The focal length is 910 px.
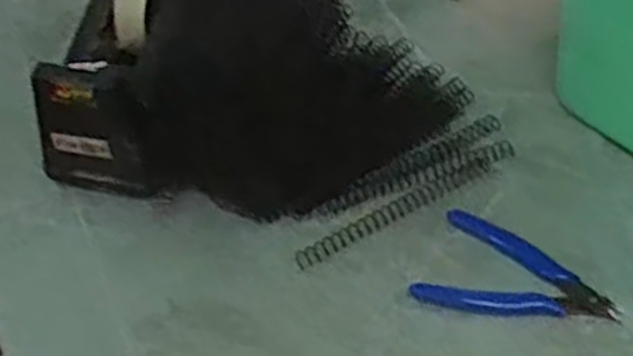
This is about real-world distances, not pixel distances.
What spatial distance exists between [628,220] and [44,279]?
39.2 centimetres

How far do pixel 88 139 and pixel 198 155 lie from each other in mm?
72

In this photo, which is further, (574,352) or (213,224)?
(213,224)

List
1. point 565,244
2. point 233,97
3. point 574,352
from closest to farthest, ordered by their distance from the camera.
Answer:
point 574,352
point 565,244
point 233,97

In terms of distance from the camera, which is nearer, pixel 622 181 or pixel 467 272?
pixel 467 272

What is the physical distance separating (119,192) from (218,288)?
0.403 ft

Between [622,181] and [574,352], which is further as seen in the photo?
[622,181]

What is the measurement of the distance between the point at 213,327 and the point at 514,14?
1.464 feet

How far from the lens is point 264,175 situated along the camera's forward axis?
65.4 centimetres

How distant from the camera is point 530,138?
66.0cm

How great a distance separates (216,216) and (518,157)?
21.8 centimetres

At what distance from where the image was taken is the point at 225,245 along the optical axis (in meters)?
0.604

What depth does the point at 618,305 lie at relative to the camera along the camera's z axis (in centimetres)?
53.8

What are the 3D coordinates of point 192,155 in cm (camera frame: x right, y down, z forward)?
(-8.5, -1.5, 64.0)

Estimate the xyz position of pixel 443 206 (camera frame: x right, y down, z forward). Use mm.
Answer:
(86, 20, 610)

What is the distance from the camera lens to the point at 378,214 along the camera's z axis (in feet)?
1.970

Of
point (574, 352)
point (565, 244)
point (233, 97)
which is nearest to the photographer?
point (574, 352)

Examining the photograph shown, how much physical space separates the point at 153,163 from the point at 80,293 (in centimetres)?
10.1

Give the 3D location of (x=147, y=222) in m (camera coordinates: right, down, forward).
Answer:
(-0.114, 0.031, 0.635)

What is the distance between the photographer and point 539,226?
0.589 metres

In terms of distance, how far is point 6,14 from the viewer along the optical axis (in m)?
0.862

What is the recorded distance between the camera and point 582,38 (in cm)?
63.8

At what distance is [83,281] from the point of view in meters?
0.610
